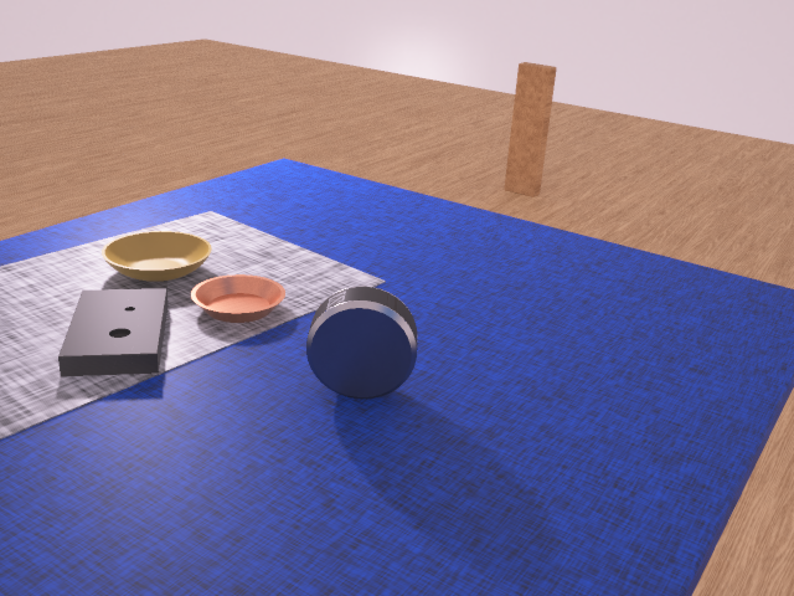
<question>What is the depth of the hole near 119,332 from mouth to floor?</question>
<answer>0.5 cm</answer>
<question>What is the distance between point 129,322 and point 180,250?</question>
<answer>18.8 cm</answer>
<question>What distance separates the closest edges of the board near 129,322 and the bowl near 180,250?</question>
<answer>3.0 cm</answer>
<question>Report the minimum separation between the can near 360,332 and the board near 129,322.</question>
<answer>12.2 cm</answer>
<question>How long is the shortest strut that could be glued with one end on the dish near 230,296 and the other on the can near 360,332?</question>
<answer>10.1 cm</answer>
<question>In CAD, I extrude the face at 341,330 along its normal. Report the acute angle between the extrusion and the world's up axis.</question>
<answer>90°</answer>
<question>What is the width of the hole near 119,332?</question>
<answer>1.7 cm</answer>
